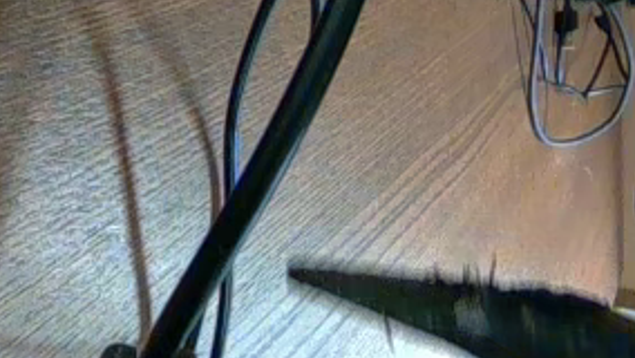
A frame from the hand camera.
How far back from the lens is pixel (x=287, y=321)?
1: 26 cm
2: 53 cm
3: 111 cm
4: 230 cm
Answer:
1: 26 cm
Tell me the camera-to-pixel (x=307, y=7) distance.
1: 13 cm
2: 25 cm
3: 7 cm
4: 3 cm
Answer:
2: 25 cm
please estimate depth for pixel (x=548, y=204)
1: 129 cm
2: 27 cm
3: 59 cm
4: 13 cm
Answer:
3: 59 cm
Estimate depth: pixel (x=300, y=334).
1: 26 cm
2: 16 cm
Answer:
1: 26 cm
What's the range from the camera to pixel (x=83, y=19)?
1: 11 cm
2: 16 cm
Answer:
2: 16 cm
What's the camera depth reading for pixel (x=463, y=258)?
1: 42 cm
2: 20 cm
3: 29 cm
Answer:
1: 42 cm
